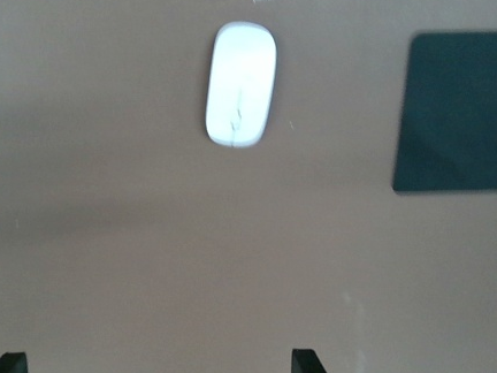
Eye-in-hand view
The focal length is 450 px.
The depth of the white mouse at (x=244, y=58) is 16.2 inches.
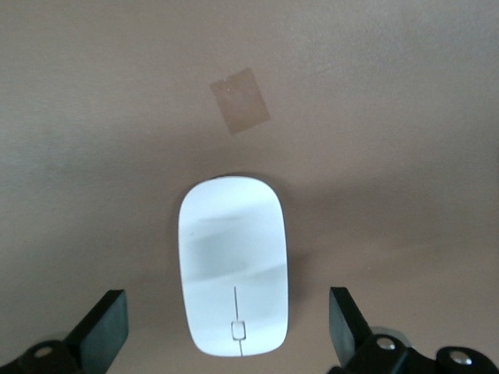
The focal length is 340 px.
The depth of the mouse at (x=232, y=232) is 7.4 inches.
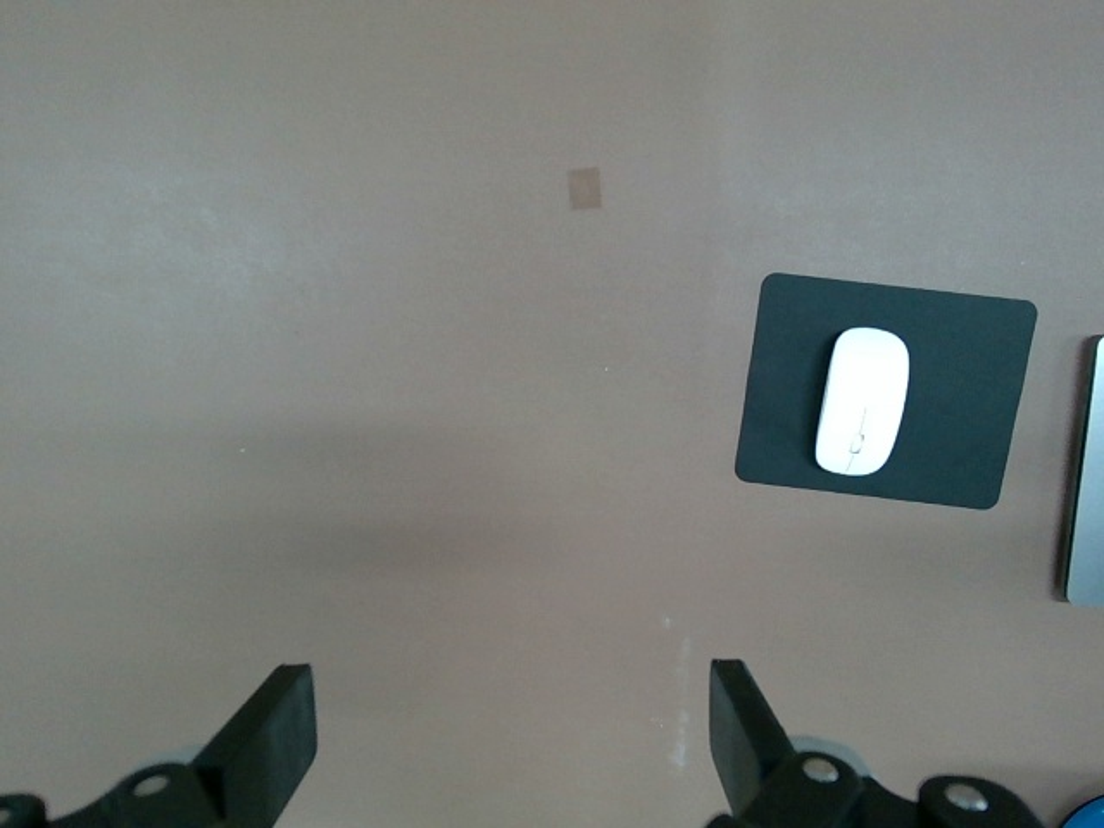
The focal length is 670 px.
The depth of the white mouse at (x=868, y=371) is 19.3 inches.
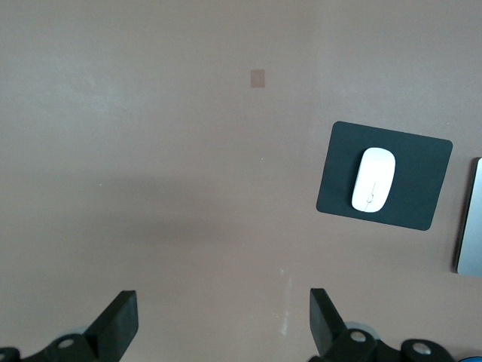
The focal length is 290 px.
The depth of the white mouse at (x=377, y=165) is 19.2 inches.
